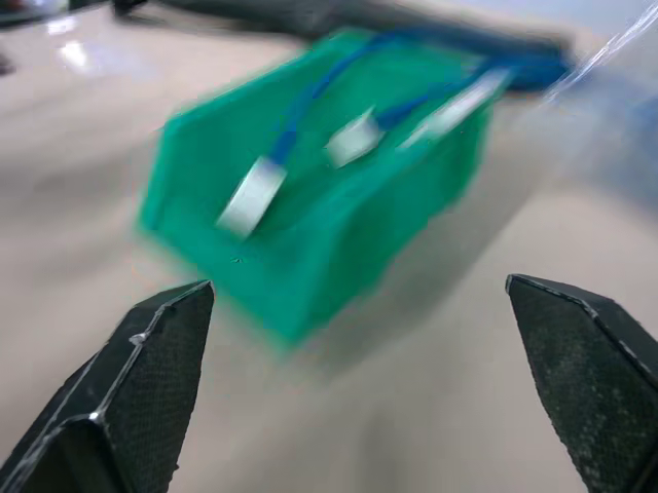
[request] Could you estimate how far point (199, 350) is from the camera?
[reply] 9.0 centimetres
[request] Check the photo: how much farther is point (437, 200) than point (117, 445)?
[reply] 15.2 centimetres
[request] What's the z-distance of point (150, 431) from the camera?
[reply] 6.6 centimetres
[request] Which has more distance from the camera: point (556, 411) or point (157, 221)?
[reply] Point (157, 221)
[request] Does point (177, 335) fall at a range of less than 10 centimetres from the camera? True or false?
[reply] True
